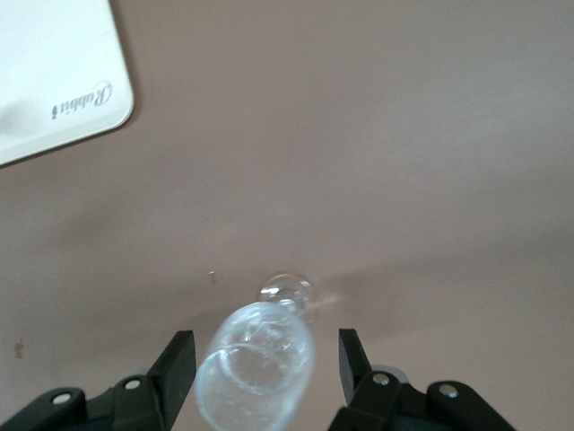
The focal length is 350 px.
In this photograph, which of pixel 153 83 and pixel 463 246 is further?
pixel 153 83

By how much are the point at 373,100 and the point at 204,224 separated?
243mm

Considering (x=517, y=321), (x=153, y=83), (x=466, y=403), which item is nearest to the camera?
(x=466, y=403)

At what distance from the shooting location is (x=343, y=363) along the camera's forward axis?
0.465ft

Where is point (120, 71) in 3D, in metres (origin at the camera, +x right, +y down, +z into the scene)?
(-0.207, -0.179, 0.424)

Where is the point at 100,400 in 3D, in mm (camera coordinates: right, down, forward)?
(-61, 59, 111)

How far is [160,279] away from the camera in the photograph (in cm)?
43.2

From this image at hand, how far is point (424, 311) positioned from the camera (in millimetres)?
389

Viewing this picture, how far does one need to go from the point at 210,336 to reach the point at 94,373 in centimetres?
17.1

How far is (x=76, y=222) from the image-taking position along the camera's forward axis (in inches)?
17.51

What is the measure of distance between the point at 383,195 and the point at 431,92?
124 mm

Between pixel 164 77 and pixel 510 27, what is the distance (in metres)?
0.39

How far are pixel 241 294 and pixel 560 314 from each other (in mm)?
352

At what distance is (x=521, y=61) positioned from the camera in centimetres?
36.3

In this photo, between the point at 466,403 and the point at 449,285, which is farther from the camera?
the point at 449,285

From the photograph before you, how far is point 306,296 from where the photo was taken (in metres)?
0.41

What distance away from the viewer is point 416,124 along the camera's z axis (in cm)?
38.1

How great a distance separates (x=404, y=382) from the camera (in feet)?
1.30

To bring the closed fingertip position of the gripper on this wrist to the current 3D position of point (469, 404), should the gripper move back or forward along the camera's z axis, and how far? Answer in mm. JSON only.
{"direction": "back", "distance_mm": 67}

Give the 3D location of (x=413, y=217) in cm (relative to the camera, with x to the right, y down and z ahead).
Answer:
(13.9, 0.1, 38.6)

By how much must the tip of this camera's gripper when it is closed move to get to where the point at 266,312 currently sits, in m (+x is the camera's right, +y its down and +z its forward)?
(-0.006, 0.012, 0.097)

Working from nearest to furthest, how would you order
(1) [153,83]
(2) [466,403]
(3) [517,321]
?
1. (2) [466,403]
2. (3) [517,321]
3. (1) [153,83]

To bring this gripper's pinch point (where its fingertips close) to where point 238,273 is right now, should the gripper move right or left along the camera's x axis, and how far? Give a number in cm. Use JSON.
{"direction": "left", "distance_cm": 5.0}

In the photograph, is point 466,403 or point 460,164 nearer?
point 466,403

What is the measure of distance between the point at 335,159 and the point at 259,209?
0.11 m

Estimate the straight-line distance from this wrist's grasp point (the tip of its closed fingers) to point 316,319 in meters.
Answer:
0.25

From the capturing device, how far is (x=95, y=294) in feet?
1.46
